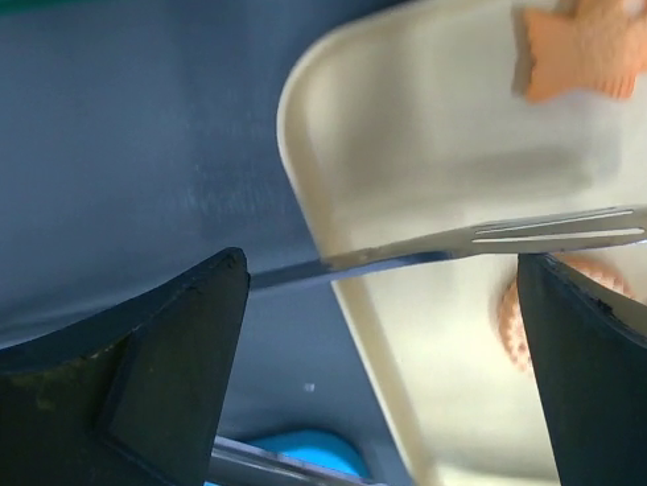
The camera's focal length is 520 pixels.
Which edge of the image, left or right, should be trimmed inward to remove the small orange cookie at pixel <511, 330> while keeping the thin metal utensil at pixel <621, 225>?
left
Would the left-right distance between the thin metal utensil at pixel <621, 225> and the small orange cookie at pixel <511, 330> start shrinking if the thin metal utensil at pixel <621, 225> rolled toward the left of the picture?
yes
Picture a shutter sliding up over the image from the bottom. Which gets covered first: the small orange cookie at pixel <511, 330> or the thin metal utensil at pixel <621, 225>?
the small orange cookie
